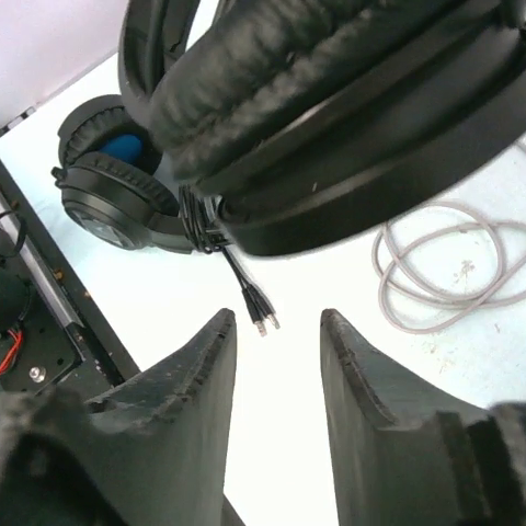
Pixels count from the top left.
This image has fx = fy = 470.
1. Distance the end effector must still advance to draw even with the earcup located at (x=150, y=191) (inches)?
Something like 8.6 inches.
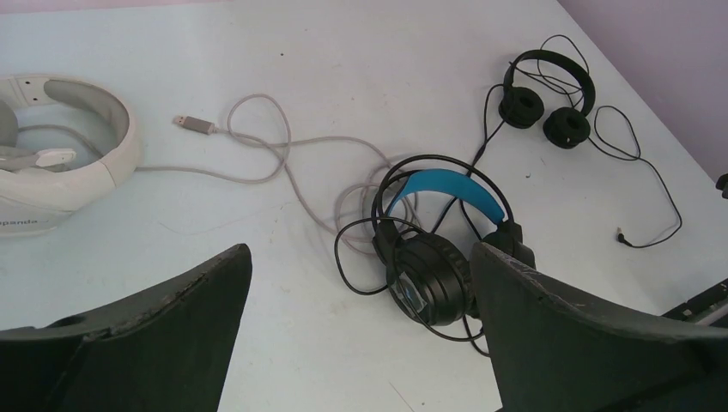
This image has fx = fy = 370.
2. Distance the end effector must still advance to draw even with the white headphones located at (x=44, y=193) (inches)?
Something like 5.8 inches.
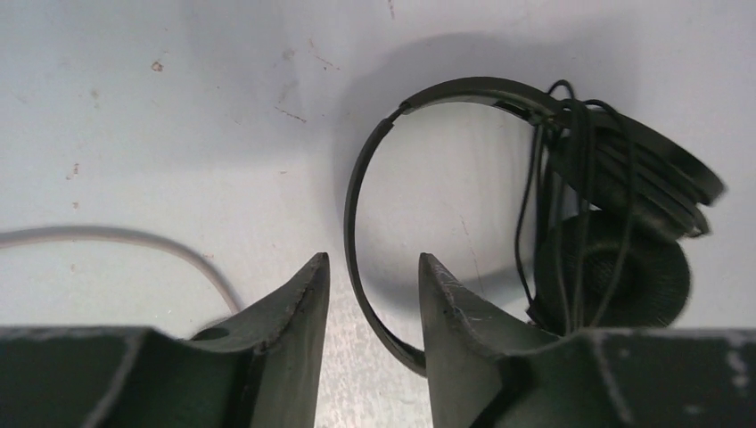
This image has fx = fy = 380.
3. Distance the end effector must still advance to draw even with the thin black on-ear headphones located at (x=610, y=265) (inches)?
Something like 0.6 inches.
